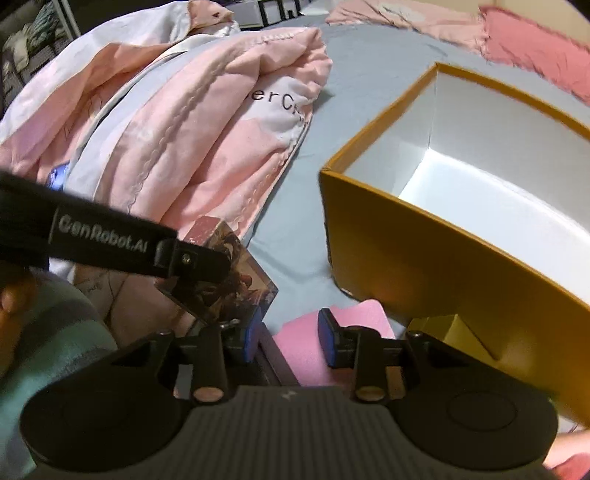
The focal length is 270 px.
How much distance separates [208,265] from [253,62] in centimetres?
22.1

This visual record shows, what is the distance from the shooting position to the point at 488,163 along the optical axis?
0.767ft

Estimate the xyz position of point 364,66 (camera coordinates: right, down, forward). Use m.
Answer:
(0.155, -0.367, 0.453)

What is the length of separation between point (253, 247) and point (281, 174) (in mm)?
95

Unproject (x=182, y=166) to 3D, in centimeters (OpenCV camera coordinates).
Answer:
(-9.3, -7.3, 22.5)

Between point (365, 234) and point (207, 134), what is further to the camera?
point (207, 134)

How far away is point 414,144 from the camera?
8.88 inches

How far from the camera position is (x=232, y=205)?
24.3cm

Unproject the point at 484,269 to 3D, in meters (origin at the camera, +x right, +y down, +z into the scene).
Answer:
(0.084, 0.009, 0.095)

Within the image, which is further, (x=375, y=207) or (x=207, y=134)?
(x=207, y=134)

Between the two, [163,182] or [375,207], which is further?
[163,182]

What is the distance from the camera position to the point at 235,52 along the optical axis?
0.22m

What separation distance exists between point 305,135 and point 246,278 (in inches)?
9.01

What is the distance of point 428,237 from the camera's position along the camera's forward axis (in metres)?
0.11

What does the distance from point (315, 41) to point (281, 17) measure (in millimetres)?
1114

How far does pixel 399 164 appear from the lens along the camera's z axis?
0.699 ft

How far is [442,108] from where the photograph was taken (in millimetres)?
230

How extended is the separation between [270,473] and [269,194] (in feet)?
0.81

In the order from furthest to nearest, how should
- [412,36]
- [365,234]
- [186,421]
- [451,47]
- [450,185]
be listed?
[412,36]
[451,47]
[450,185]
[365,234]
[186,421]

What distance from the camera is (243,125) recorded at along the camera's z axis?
0.846 ft

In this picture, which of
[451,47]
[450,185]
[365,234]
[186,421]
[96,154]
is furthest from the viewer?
[451,47]

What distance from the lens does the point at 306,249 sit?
0.782 feet

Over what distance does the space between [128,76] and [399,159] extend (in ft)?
1.09
